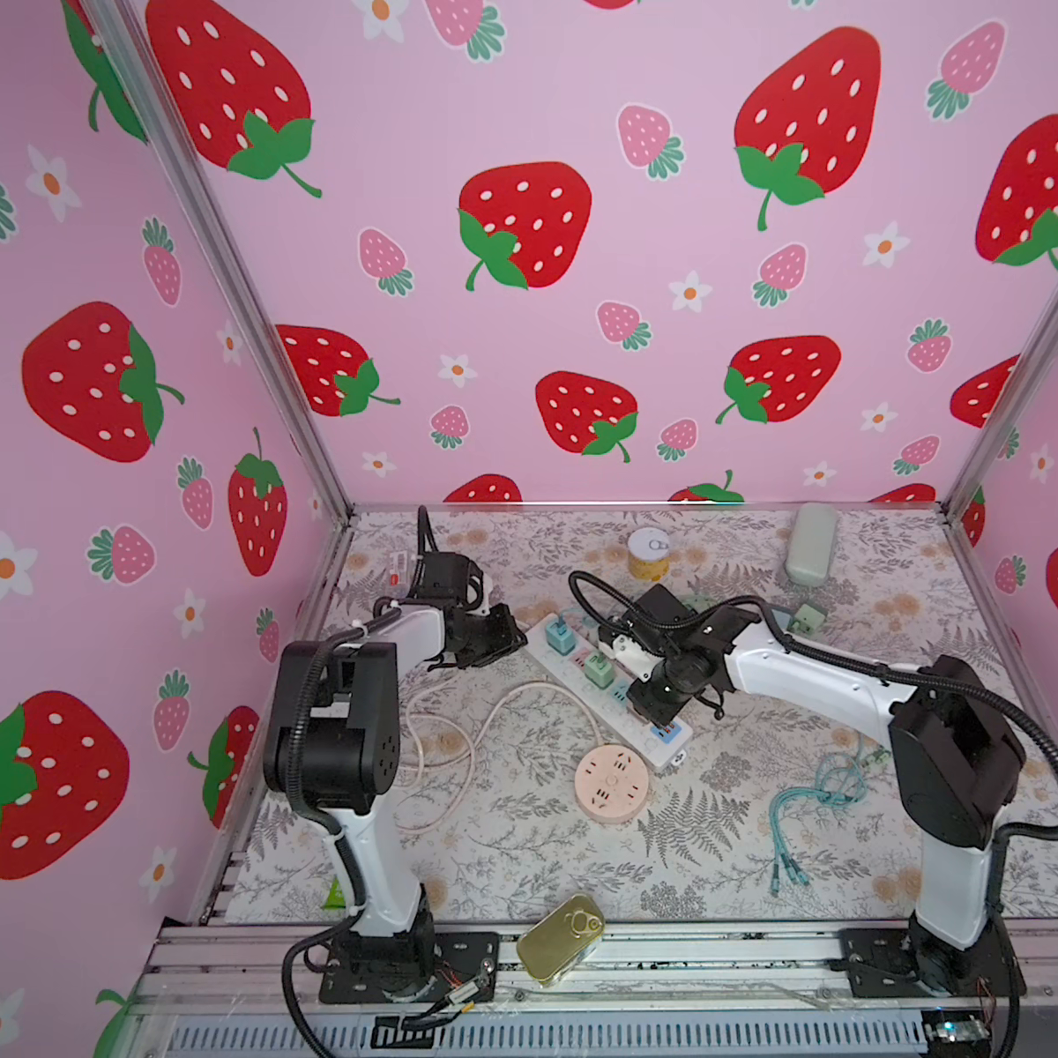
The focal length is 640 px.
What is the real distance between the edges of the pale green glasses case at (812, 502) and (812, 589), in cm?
18.7
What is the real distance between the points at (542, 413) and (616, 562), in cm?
29.4
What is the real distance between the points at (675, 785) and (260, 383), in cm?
88.5
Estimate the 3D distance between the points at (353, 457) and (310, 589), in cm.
25.5
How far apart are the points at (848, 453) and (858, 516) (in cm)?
12.4
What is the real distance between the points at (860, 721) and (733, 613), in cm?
17.7
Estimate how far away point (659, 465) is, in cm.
120.7
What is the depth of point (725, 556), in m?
1.171
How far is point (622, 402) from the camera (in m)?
1.110
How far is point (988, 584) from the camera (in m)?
1.183
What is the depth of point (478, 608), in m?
0.915
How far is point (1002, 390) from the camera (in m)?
1.081
